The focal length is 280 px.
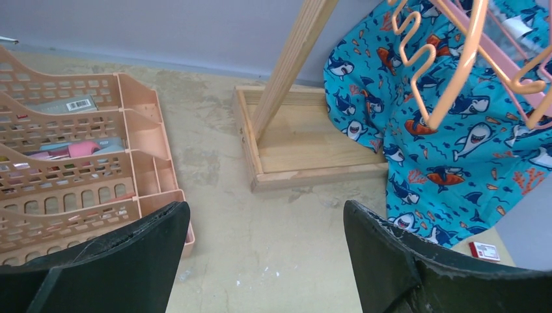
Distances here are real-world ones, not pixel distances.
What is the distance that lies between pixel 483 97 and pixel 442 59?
104mm

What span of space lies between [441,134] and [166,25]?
598 mm

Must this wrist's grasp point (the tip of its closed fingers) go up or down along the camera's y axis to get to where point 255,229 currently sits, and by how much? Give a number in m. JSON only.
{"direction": "down", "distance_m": 0.106}

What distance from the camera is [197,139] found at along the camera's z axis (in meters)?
0.575

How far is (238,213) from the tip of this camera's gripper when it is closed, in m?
0.389

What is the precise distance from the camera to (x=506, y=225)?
0.737 metres

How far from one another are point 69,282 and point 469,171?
58.6 cm

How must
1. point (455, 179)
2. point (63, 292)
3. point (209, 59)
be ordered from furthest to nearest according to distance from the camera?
1. point (209, 59)
2. point (455, 179)
3. point (63, 292)

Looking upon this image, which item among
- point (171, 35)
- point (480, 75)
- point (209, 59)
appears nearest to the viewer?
point (480, 75)

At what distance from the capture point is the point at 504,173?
452mm

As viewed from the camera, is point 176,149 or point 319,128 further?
point 319,128

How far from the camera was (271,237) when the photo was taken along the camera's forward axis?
522mm

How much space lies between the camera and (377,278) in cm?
9.9

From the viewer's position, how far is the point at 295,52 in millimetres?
387

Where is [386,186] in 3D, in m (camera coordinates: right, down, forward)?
(0.252, 0.063, 0.659)

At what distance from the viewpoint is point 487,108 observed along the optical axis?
0.445 meters

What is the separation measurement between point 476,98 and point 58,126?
26.55 inches

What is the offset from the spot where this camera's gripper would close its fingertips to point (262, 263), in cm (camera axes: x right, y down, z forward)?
(-2.4, 15.8, 34.4)

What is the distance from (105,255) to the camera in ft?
0.249

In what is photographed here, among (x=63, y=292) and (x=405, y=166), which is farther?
(x=405, y=166)

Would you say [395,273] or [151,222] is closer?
[395,273]

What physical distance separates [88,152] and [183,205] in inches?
15.49

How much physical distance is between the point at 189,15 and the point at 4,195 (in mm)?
447

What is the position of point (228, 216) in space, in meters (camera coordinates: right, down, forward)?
(-0.094, 0.106, 0.515)

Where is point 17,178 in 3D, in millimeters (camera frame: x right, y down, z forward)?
(-366, 27, 386)

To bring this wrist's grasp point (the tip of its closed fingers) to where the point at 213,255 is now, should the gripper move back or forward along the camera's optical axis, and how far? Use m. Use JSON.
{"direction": "forward", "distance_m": 0.324}

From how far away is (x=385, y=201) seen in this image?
654 millimetres
